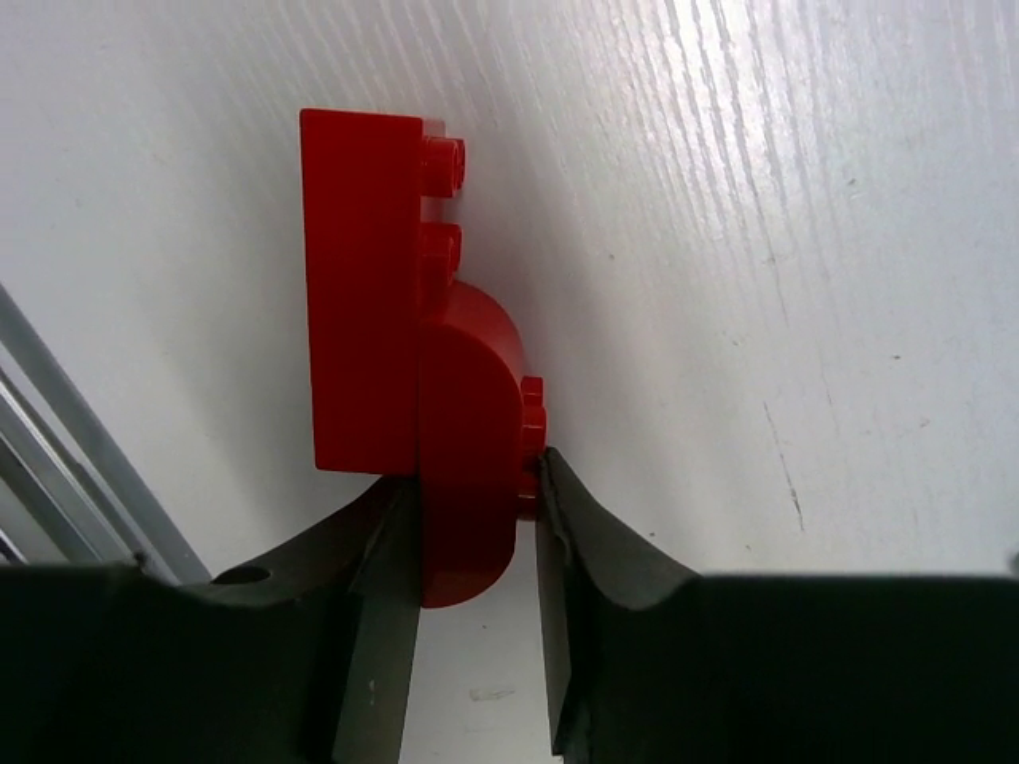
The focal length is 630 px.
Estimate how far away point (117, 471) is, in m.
0.166
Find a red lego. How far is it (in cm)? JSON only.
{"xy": [422, 393], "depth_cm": 11.5}
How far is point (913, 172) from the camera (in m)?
0.123
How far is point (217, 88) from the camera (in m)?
0.125
